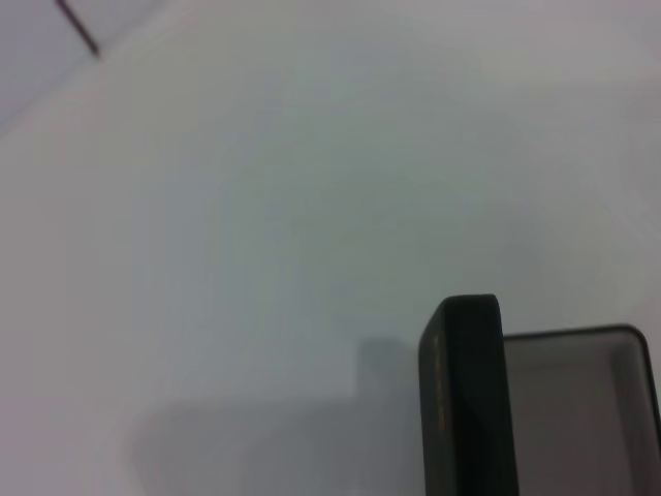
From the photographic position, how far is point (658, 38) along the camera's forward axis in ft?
1.093
